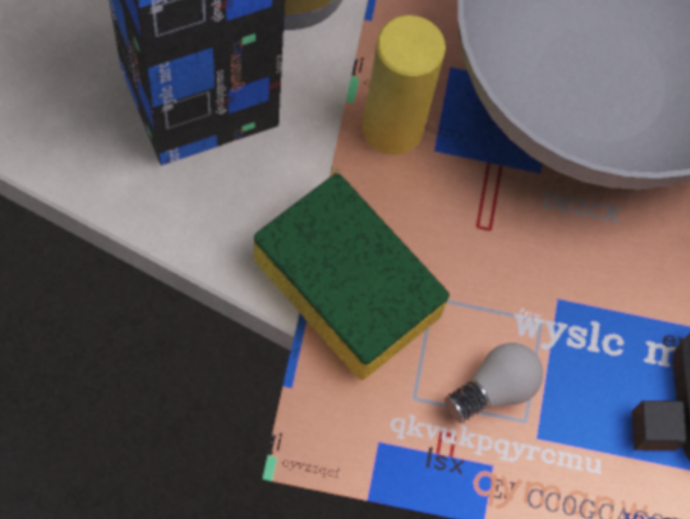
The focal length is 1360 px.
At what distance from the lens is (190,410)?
60.26 inches

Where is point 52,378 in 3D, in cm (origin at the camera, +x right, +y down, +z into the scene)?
(-33.0, 13.4, 153.3)

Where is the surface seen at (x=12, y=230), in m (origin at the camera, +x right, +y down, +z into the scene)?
(-0.387, -0.033, 1.596)

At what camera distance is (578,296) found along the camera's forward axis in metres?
0.726

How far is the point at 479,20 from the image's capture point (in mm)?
745

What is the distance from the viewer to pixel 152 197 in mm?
731

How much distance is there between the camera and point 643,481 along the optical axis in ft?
2.266

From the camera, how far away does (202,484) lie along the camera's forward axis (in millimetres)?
1500

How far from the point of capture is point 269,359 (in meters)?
1.559

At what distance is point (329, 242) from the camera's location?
691mm

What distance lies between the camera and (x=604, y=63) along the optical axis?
0.776 metres
